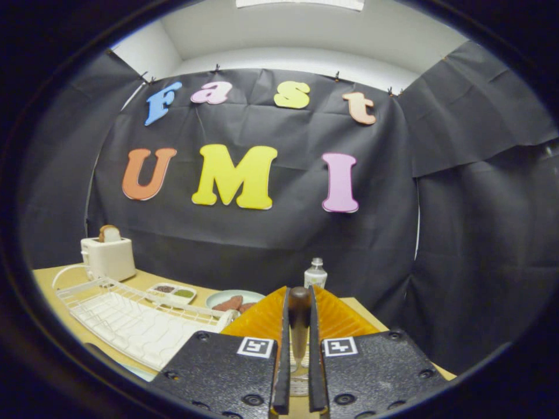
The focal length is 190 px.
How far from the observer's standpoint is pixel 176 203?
2.433 feet

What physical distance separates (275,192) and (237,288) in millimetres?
486

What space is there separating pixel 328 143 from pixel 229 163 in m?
0.473

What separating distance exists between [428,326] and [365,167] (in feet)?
3.039

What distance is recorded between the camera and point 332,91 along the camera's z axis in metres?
0.892

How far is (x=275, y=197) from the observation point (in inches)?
30.29

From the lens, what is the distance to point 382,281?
2.315ft

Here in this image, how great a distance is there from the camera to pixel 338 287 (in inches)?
27.83

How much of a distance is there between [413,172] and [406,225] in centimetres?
33.7

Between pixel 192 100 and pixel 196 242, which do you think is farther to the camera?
pixel 192 100

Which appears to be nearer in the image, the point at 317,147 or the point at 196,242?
the point at 196,242

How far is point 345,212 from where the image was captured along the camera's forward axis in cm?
76.5

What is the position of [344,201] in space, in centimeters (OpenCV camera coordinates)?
(27.6, -4.3, 76.9)

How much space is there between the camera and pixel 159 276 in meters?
0.679

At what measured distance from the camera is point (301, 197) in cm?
77.0

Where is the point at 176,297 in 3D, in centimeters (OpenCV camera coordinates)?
(-34.9, 32.3, 47.9)
